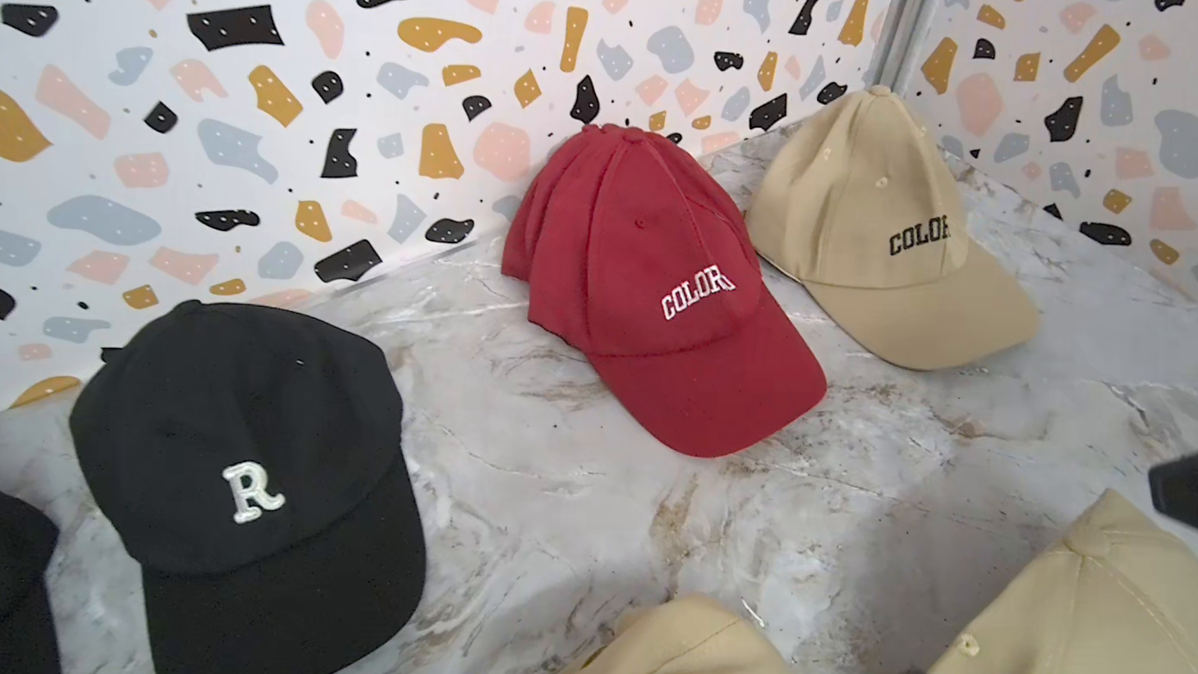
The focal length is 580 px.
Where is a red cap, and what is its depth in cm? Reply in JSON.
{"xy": [633, 255], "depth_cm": 41.7}
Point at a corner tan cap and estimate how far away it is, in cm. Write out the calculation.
Pixel: (857, 209)
Edge pixels: (802, 127), (950, 366)
Apparent span = sqrt((950 - 802)**2 + (366 - 127)**2) = 281 px
True span ~ 23.3 cm
Distance = focal length * true span / apparent span = 580 * 23.3 / 281 = 48.1 cm
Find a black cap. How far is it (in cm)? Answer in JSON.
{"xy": [237, 420], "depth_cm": 33.2}
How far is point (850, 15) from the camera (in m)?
0.640
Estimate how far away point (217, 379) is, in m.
0.334
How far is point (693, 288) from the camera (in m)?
0.416
